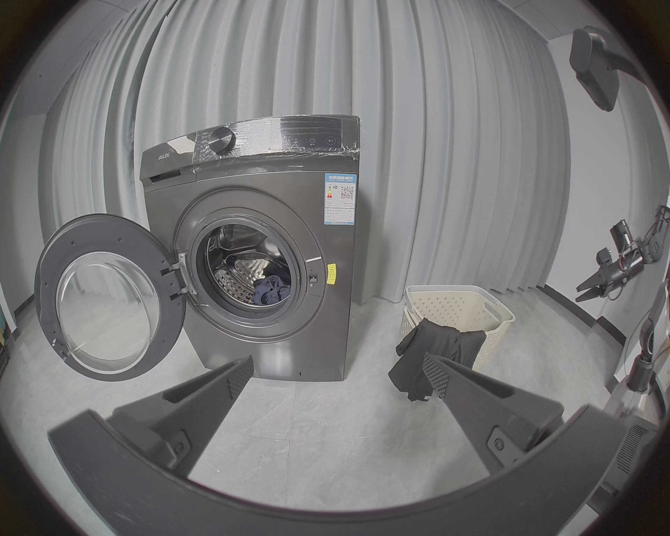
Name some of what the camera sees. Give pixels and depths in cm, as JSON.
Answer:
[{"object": "drum", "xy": [237, 269], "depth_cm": 77.3}]

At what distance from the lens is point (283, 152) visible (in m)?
0.32

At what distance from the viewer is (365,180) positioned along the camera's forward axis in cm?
85.7

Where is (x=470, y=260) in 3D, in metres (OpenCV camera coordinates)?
(0.949, -0.043, 1.088)

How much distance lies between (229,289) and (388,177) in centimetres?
96.0

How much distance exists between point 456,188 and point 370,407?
1.20 meters

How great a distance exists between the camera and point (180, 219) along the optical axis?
0.38 meters

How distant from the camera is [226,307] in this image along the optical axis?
50.9cm

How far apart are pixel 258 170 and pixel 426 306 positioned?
746mm

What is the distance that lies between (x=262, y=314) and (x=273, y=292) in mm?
108

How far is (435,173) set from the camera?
860mm

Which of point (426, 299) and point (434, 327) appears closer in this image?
point (434, 327)

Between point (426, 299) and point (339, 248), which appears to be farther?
point (426, 299)

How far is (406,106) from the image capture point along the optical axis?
2.351 feet

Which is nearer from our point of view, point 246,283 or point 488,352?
point 488,352

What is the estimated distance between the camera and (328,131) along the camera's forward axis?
0.31 m

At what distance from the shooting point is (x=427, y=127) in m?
0.77

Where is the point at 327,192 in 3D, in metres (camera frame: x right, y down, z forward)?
(-0.015, -0.157, 0.364)
